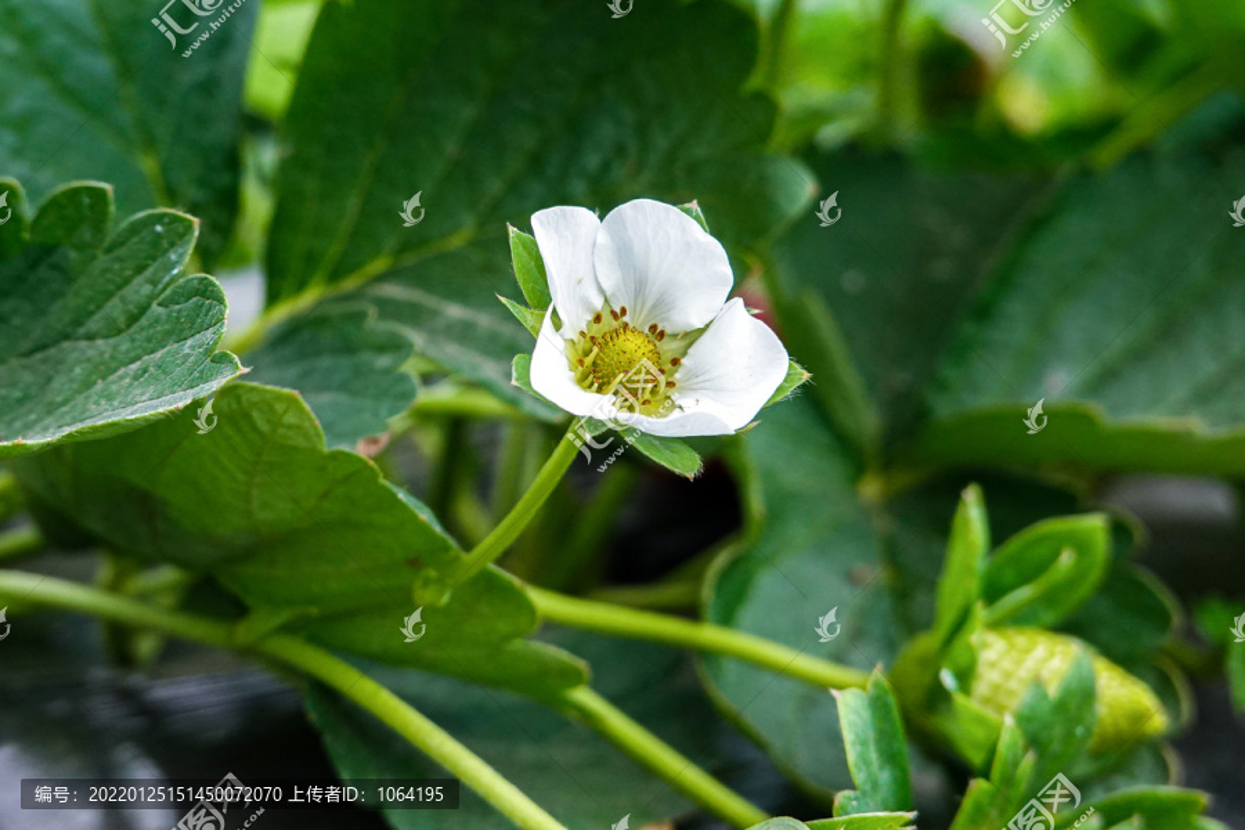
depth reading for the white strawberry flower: 0.12 meters
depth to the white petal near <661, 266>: 0.11 meters
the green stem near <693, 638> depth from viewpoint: 0.15 meters
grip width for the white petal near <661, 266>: 0.01 meters
